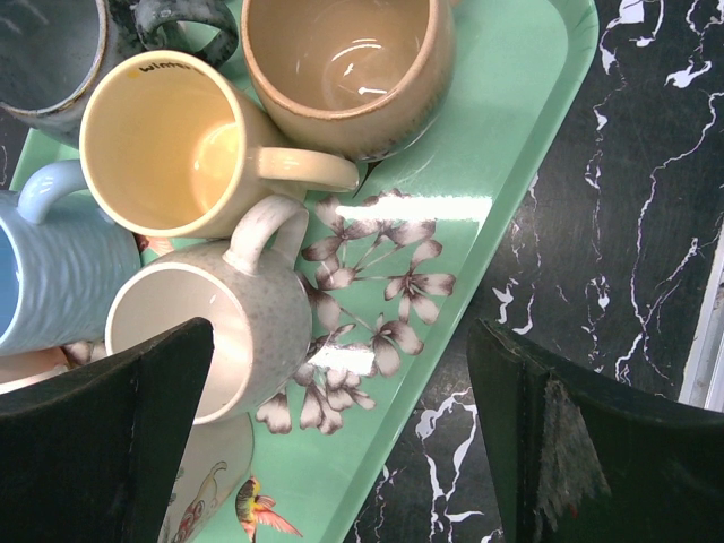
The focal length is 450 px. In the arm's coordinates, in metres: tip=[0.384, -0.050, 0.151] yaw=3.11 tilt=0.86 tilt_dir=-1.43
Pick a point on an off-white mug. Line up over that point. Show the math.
Off-white mug: at (238, 285)
Going straight down, the gripper lands at: (385, 295)
Offset right in the picture ~ -0.058 m
Offset up in the picture ~ 0.010 m
Picture right, in the arm's axes = (cos(yaw), sin(yaw)) = (cos(3.11), sin(3.11)) = (-1.000, 0.032)
Picture up, in the arm's axes = (-sin(yaw), cos(yaw)) = (-0.032, -1.000)
Move = offset right * picture right + offset up * picture up = -0.058 * (-1.000, 0.032) + 0.010 * (-0.032, -1.000) = (0.058, -0.012) m
New position = tip + move = (0.384, -0.050) + (0.058, -0.012) = (0.442, -0.062) m
Length of the move = sqrt(0.058**2 + (-0.012)**2) = 0.059 m
Lined up before the move (within 0.02 m)? 0.059 >= 0.02, so no
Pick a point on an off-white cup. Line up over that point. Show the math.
Off-white cup: at (182, 153)
Going straight down, the gripper lands at: (385, 295)
Offset right in the picture ~ -0.118 m
Offset up in the picture ~ 0.085 m
Picture right, in the arm's axes = (cos(yaw), sin(yaw)) = (cos(3.11), sin(3.11)) = (-1.000, 0.032)
Picture up, in the arm's axes = (-sin(yaw), cos(yaw)) = (-0.032, -1.000)
Move = offset right * picture right + offset up * picture up = -0.118 * (-1.000, 0.032) + 0.085 * (-0.032, -1.000) = (0.115, -0.089) m
New position = tip + move = (0.384, -0.050) + (0.115, -0.089) = (0.499, -0.139) m
Length of the move = sqrt(0.115**2 + (-0.089)**2) = 0.145 m
Lined up before the move (within 0.02 m)? 0.145 >= 0.02, so no
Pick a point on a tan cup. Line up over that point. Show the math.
Tan cup: at (353, 74)
Going straight down, the gripper lands at: (385, 295)
Offset right in the picture ~ -0.018 m
Offset up in the picture ~ 0.132 m
Picture right, in the arm's axes = (cos(yaw), sin(yaw)) = (cos(3.11), sin(3.11)) = (-1.000, 0.032)
Picture up, in the arm's axes = (-sin(yaw), cos(yaw)) = (-0.032, -1.000)
Move = offset right * picture right + offset up * picture up = -0.018 * (-1.000, 0.032) + 0.132 * (-0.032, -1.000) = (0.014, -0.133) m
New position = tip + move = (0.384, -0.050) + (0.014, -0.133) = (0.398, -0.183) m
Length of the move = sqrt(0.014**2 + (-0.133)**2) = 0.134 m
Lined up before the move (within 0.02 m)? 0.134 >= 0.02, so no
